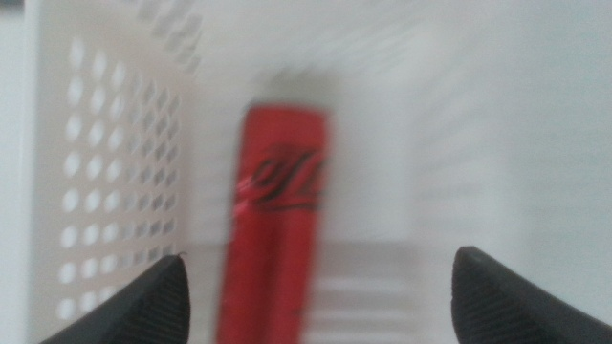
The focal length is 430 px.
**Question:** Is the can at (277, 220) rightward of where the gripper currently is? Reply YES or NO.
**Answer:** NO

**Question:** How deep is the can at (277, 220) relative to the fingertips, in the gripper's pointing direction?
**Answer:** about 10.4 centimeters

